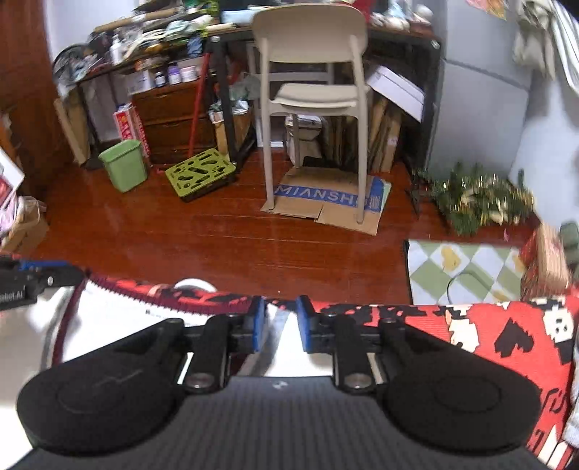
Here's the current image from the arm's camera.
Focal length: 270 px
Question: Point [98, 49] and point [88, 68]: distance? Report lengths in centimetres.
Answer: 15.0

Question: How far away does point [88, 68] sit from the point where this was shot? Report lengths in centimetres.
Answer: 117.5

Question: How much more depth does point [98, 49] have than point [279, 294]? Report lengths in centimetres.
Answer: 34.7

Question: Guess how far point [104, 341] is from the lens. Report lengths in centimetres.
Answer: 15.0

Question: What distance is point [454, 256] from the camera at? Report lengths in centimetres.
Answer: 80.0

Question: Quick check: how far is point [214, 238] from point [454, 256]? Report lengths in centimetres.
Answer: 88.7

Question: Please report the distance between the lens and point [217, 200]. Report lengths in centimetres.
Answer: 116.7

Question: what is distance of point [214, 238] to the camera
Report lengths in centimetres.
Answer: 99.9

